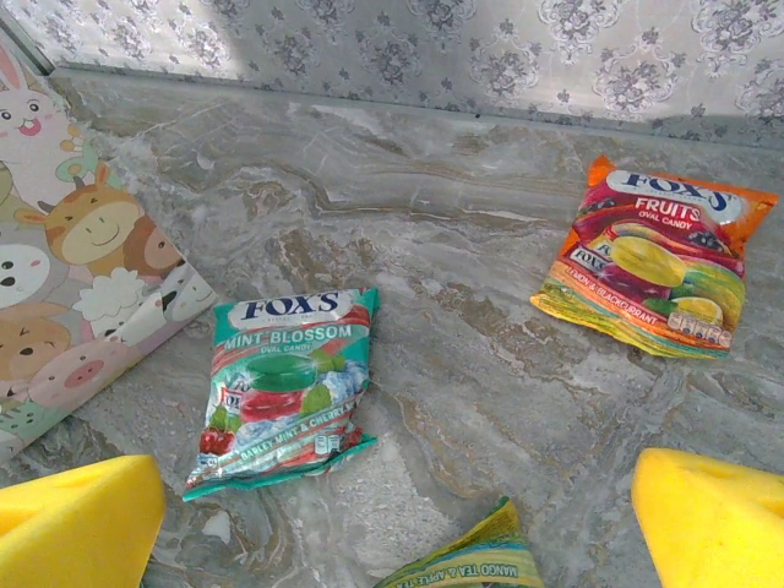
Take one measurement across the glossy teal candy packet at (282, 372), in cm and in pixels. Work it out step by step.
Physical size ~ 13.4 cm
Edge pixels: (278, 481), (285, 297)
Size in pixels = sqrt((285 - 278)**2 + (481 - 297)**2) = 184 px
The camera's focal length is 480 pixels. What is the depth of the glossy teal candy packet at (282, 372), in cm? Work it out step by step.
Distance = focal length * physical size / size in pixels = 480 * 13.4 / 184 = 35.0 cm
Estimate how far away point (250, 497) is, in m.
0.333
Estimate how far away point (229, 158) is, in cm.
50.5
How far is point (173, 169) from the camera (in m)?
0.510
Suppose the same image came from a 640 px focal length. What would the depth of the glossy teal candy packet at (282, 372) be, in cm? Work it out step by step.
Distance = focal length * physical size / size in pixels = 640 * 13.4 / 184 = 46.6 cm
